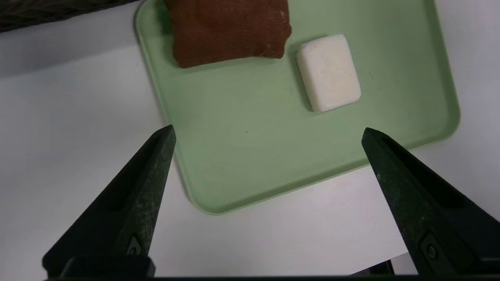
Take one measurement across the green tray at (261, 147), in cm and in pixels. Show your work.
Physical size: about 38.3 cm
Edge pixels: (163, 113), (439, 26)
Size in pixels = sqrt((439 - 163)^2 + (113 - 26)^2) = 289 px
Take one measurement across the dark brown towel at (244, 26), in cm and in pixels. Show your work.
Physical size: about 12.3 cm
Edge pixels: (173, 34), (288, 22)
Size in pixels = sqrt((288 - 173)^2 + (34 - 22)^2) = 116 px
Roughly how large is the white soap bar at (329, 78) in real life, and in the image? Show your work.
Physical size: about 8.3 cm
Edge pixels: (318, 39), (338, 106)
Size in pixels = sqrt((338 - 318)^2 + (106 - 39)^2) = 70 px
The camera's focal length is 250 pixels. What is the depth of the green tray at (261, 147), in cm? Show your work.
Distance from the camera = focal length * physical size / size in pixels = 250 * 38.3 / 289 = 33.1 cm
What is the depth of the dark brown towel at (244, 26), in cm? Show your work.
Distance from the camera = focal length * physical size / size in pixels = 250 * 12.3 / 116 = 26.5 cm
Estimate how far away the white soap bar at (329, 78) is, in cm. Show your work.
Distance from the camera = focal length * physical size / size in pixels = 250 * 8.3 / 70 = 29.6 cm
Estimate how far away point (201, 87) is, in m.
0.305
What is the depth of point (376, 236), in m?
0.343
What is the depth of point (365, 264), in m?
0.343
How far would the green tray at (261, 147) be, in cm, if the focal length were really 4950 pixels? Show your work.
Distance from the camera = focal length * physical size / size in pixels = 4950 * 38.3 / 289 = 656.0 cm
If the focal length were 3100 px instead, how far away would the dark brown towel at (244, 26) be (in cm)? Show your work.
Distance from the camera = focal length * physical size / size in pixels = 3100 * 12.3 / 116 = 328.7 cm
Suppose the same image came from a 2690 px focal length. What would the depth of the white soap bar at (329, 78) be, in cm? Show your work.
Distance from the camera = focal length * physical size / size in pixels = 2690 * 8.3 / 70 = 319.0 cm
